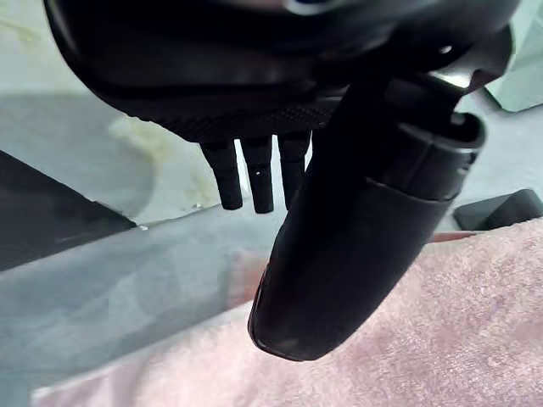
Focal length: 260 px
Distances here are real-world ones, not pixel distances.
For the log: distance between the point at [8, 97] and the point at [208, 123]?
approx 17.3 centimetres
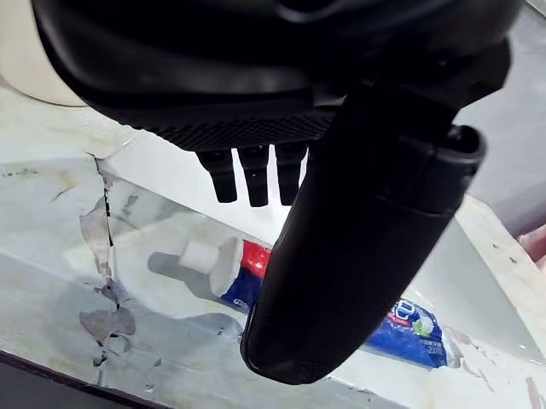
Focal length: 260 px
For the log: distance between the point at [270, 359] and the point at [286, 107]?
approx 7.4 centimetres
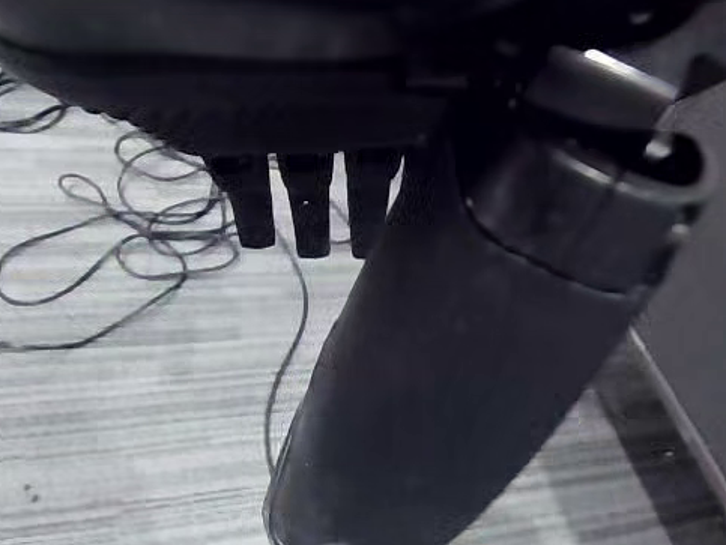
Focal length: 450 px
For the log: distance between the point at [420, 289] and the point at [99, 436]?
approx 66.9 centimetres
